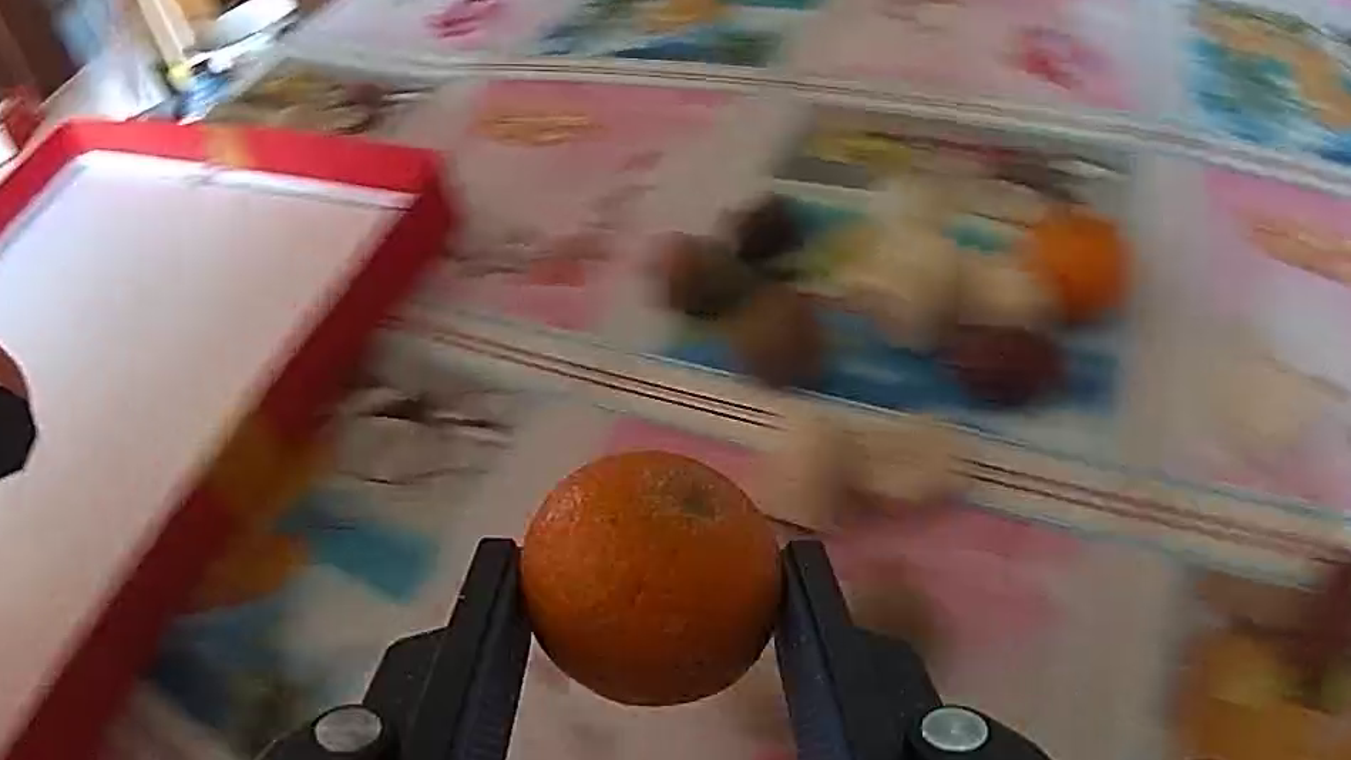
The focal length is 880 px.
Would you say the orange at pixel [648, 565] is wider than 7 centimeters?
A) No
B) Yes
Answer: A
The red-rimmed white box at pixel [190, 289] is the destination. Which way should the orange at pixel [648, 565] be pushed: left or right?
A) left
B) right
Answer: A
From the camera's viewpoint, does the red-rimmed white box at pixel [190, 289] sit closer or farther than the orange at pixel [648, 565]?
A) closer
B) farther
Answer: B
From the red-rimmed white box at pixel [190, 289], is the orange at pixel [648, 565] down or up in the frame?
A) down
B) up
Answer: A
